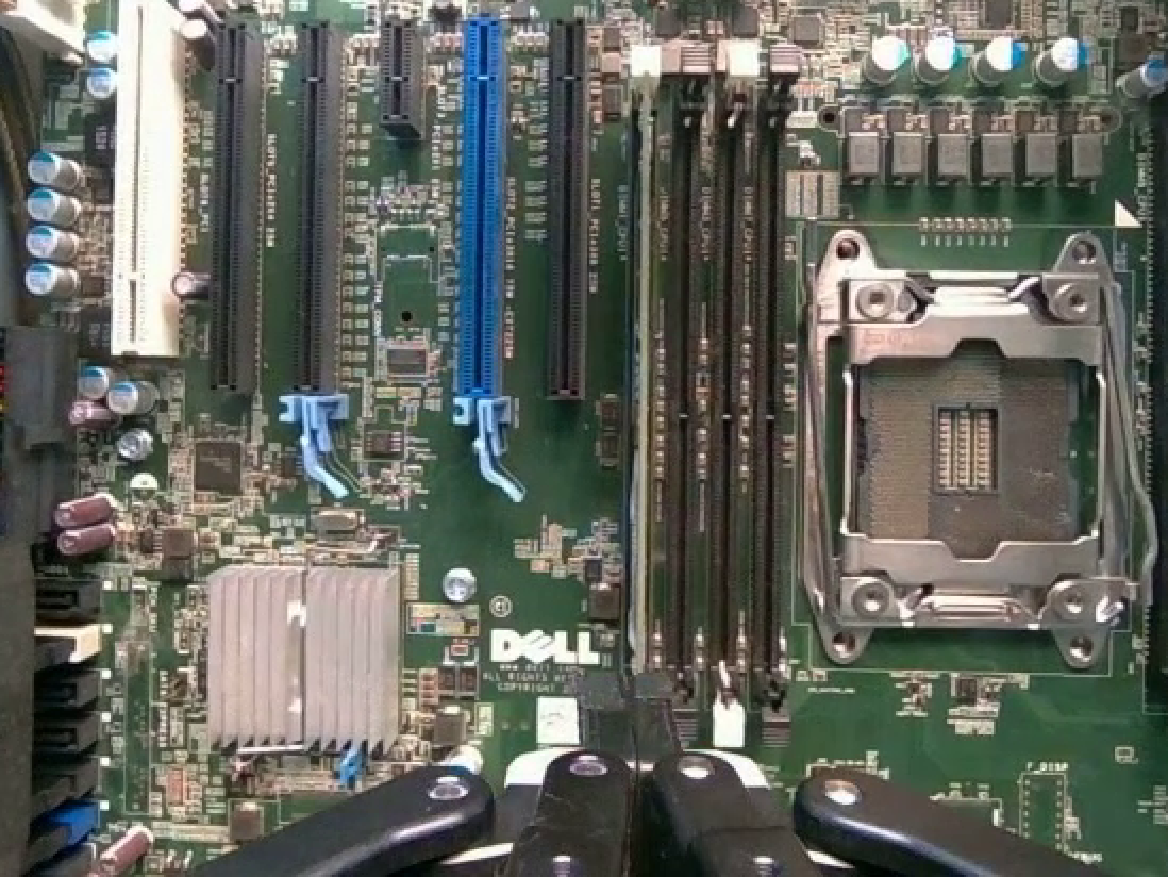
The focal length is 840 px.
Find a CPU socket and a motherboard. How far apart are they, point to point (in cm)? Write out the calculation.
CPU socket: pixel (977, 499), depth ~ 19.8 cm
Motherboard: pixel (703, 275), depth ~ 20.3 cm
Difference in the image plane ~ 8.4 cm
Depth difference = 20.3 - 19.8 = 0.5 cm
Straight-line distance = sqrt(difference in the image plane**2 + depth difference**2) = sqrt(8.4**2 + 0.5**2) = 8.4 cm
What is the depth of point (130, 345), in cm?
19.5
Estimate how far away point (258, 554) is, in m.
0.209
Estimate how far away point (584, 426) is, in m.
0.205
